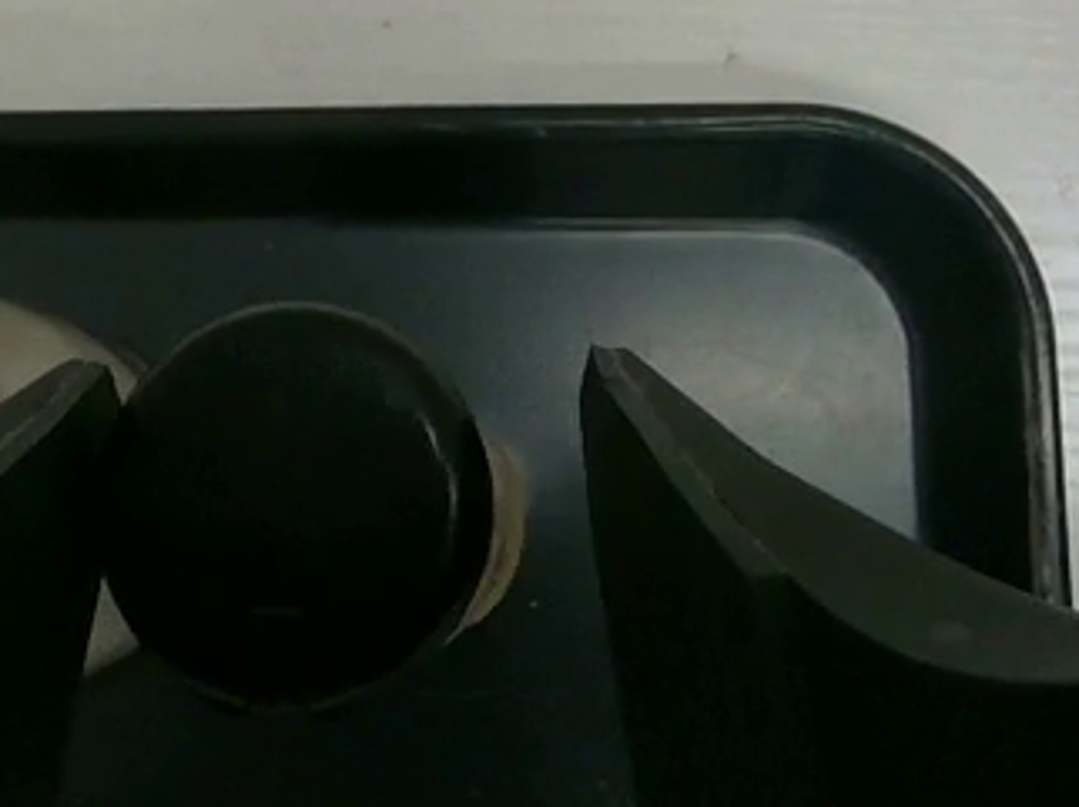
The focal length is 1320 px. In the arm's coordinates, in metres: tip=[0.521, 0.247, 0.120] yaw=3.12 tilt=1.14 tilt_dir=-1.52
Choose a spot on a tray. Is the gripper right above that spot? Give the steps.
Tray: at (923, 239)
Spot straight below the gripper: (347, 386)
Gap right in the image ≈ 0.081 m
Gap up in the image ≈ 0.032 m
Image right, in the arm's axes = (cos(yaw), sin(yaw)) = (cos(3.12), sin(3.12)) = (-1.000, 0.022)
Image up, in the arm's axes = (-sin(yaw), cos(yaw)) = (-0.022, -1.000)
Move = gap right × image right + gap up × image up = 0.081 × (-1.000, 0.022) + 0.032 × (-0.022, -1.000) = (-0.082, -0.030) m
Goal = tip + move = (0.521, 0.247) + (-0.082, -0.030) = (0.439, 0.217) m
Distance to move = √((-0.082)² + (-0.030)²) = 0.087 m
Lined up (within 0.02 m)? 0.087 ≥ 0.02, so no
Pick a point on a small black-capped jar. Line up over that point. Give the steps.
Small black-capped jar: at (303, 557)
Spot straight below the gripper: (347, 386)
Gap right in the image ≈ -0.002 m
Gap up in the image ≈ -0.019 m
Image right, in the arm's axes = (cos(yaw), sin(yaw)) = (cos(3.12), sin(3.12)) = (-1.000, 0.022)
Image up, in the arm's axes = (-sin(yaw), cos(yaw)) = (-0.022, -1.000)
Move = gap right × image right + gap up × image up = -0.002 × (-1.000, 0.022) + (-0.019) × (-0.022, -1.000) = (0.002, 0.019) m
Goal = tip + move = (0.521, 0.247) + (0.002, 0.019) = (0.523, 0.266) m
Distance to move = √(0.002² + 0.019²) = 0.019 m
Lined up already (within 0.02 m)? 0.019 < 0.02, so yes
